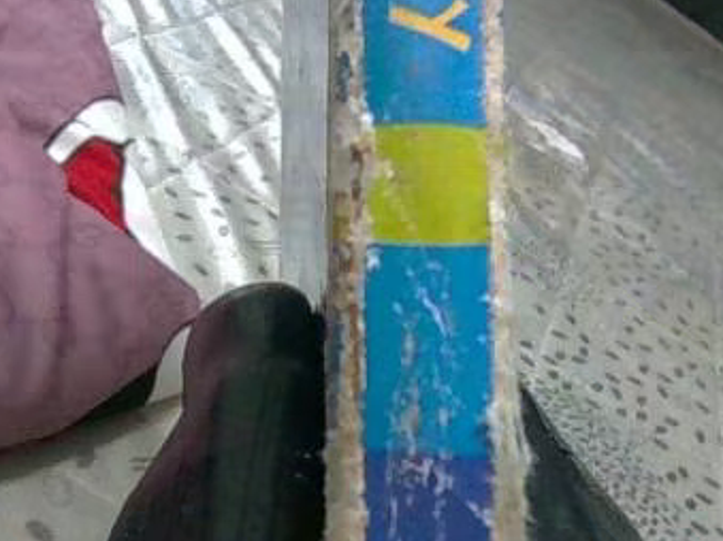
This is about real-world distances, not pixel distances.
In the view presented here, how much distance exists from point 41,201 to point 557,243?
34.8cm

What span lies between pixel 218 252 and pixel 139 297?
0.091 meters

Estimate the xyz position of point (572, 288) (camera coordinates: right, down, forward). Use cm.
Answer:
(11.7, 1.0, 49.5)

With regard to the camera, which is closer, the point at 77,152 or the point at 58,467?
the point at 58,467

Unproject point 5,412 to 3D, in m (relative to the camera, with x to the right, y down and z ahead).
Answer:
(-0.091, 0.036, 0.214)

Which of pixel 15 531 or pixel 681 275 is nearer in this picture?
pixel 15 531

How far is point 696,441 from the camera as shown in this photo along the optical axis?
42.2 cm

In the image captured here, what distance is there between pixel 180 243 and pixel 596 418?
0.661ft

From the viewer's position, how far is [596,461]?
0.373 metres

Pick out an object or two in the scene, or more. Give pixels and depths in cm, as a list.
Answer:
- book (421,314): 6.0 cm

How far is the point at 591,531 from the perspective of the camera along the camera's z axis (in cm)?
6.9

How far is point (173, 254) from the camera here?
34.6 centimetres

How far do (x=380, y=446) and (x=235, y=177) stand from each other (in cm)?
37.4

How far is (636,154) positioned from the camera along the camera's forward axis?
2.544 feet

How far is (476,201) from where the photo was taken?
0.062 m

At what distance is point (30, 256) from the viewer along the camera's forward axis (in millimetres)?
244

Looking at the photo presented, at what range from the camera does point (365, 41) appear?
2.55 inches
